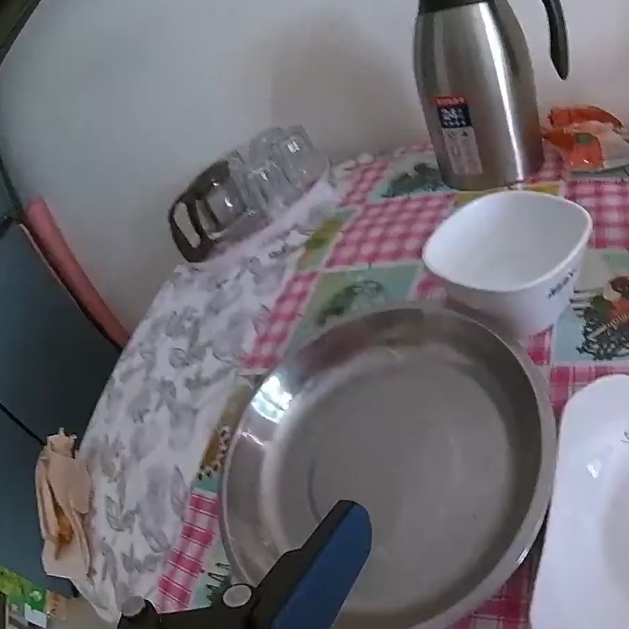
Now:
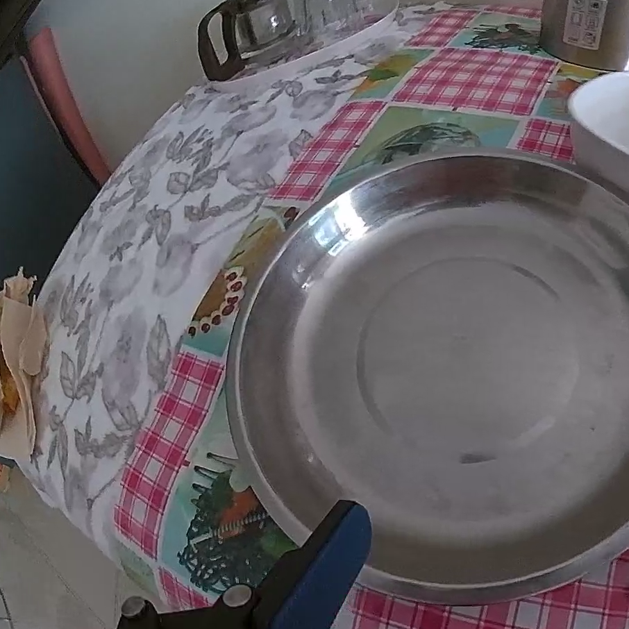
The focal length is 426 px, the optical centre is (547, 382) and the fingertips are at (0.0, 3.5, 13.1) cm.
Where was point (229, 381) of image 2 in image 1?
[220, 513]
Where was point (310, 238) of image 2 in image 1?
[258, 412]
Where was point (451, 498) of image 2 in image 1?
[375, 582]
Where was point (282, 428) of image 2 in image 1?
[259, 543]
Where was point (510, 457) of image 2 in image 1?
[415, 548]
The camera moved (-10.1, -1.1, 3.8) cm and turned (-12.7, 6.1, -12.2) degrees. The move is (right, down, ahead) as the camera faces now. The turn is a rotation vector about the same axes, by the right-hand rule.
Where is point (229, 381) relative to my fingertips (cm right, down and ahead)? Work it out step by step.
In image 1: (220, 513)
Lens distortion: too large to triangulate
Estimated depth ≈ 16.0 cm
Right of the camera ≈ -15.0 cm
Down from the camera ≈ -0.1 cm
Offset = (right, down, depth) - fingertips = (-15.0, -0.1, 16.0) - (0.0, 3.5, 13.1) = (-15.0, -3.6, 2.9) cm
Would the fingertips close on that exact spot? no
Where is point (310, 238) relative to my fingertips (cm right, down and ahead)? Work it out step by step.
In image 1: (258, 412)
Lens distortion: too large to triangulate
Estimated depth ≈ 19.8 cm
Right of the camera ≈ -13.0 cm
Down from the camera ≈ -7.9 cm
Offset = (right, down, depth) - fingertips = (-13.0, -7.9, 19.8) - (0.0, 3.5, 13.1) = (-13.0, -11.4, 6.7) cm
Would the fingertips close on that exact spot? no
